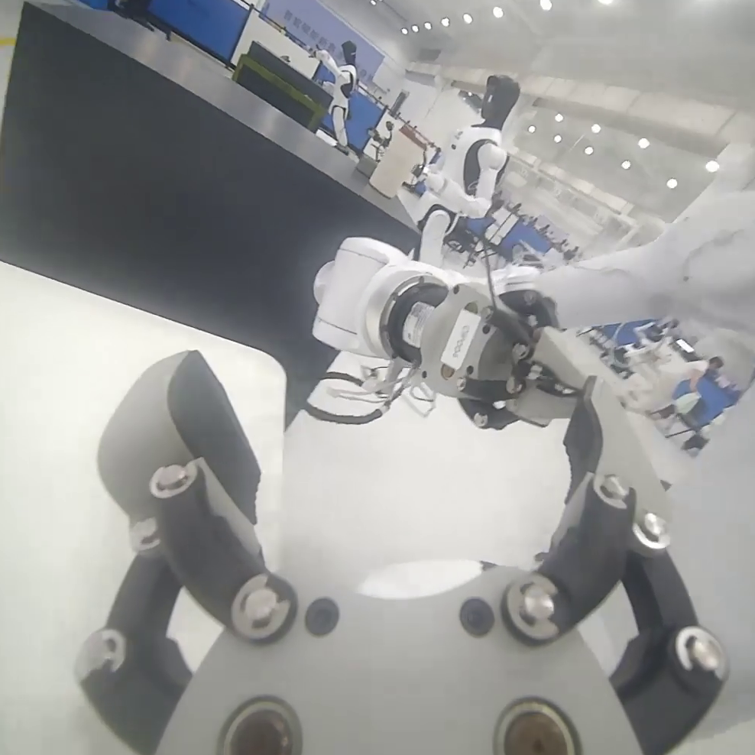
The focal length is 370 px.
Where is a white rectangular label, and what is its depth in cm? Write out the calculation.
Position in the image: (466, 325)
Endpoints: (448, 366), (472, 313)
Apparent span = √((472 - 448)² + (366 - 313)²) = 58 px
Real span ≈ 3.6 cm
Distance = focal length × real span / apparent span = 370 × 3.6 / 58 = 23.0 cm
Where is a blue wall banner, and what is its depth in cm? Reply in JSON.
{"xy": [289, 6], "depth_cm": 507.6}
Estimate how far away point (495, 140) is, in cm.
202.0
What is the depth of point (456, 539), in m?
1.581
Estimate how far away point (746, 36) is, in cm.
418.9
